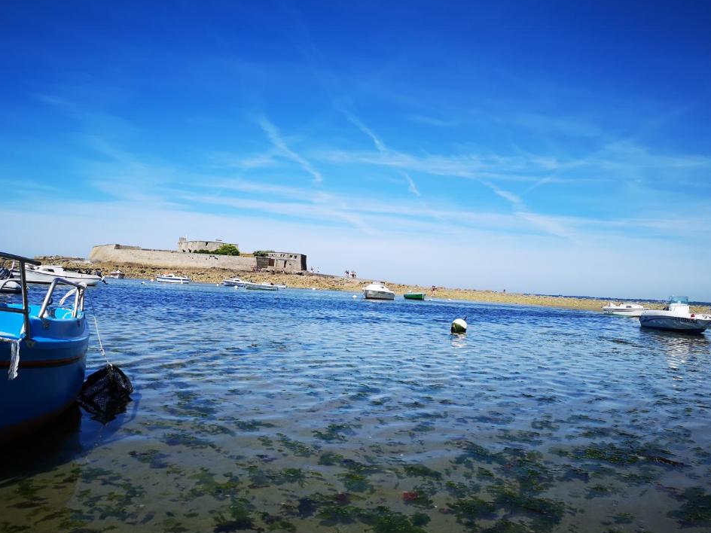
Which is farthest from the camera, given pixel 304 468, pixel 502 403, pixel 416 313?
pixel 416 313

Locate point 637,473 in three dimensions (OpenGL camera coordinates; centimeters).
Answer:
(412, -304, -718)

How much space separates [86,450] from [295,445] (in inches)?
116

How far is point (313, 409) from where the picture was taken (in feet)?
31.2

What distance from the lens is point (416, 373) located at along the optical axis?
1415 centimetres

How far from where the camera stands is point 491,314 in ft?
174

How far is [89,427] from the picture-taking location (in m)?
7.70

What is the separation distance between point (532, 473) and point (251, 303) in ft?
125

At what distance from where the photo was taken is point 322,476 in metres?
6.43

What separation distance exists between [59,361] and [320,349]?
430 inches

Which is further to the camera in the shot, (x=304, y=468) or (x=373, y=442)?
(x=373, y=442)

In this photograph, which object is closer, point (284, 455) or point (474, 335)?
point (284, 455)

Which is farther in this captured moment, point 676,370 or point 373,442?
point 676,370

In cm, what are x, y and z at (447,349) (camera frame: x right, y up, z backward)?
(376, -342, -1997)

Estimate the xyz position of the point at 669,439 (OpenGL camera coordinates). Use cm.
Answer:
(575, -317, -900)

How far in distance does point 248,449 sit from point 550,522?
416 centimetres

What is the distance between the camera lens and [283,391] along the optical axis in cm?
1075

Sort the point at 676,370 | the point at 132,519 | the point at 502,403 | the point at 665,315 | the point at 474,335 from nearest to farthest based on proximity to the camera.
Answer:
the point at 132,519
the point at 502,403
the point at 676,370
the point at 474,335
the point at 665,315

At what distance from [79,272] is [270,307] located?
29.3 meters

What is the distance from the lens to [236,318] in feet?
90.1

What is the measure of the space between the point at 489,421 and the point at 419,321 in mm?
26023

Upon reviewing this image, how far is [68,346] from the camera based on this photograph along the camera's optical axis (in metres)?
7.42

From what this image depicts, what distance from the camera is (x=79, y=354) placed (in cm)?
812
